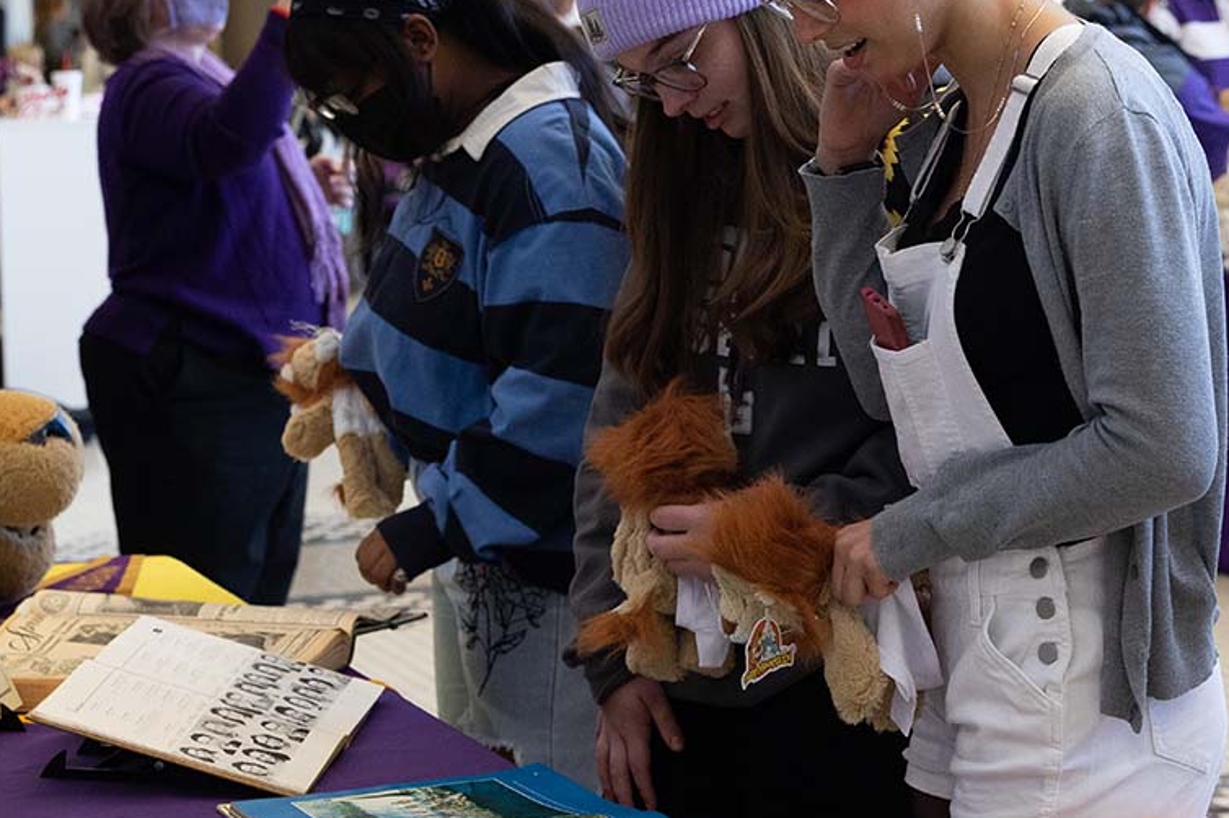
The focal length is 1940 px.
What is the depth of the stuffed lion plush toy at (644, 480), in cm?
164.6
